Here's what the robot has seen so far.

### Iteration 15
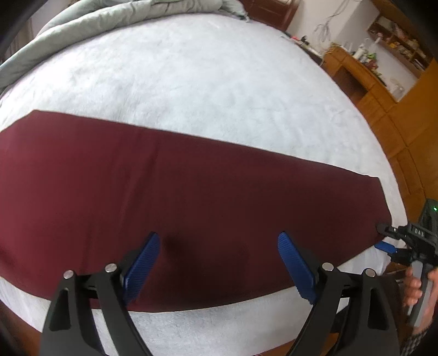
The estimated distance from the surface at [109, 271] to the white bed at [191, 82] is thirty centimetres.

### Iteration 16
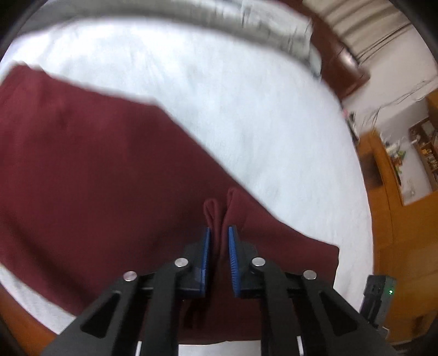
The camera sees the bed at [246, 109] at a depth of twenty-nine centimetres.
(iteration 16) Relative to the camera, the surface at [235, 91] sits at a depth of thirty centimetres.
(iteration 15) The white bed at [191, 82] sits twenty-five centimetres from the camera.
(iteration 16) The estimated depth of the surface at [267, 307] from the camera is five centimetres.
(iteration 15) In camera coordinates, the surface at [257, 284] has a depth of thirteen centimetres.
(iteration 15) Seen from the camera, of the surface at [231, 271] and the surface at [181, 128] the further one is the surface at [181, 128].
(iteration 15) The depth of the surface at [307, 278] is seven centimetres.
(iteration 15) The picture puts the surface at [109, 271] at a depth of six centimetres.
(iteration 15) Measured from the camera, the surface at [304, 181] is nineteen centimetres away.
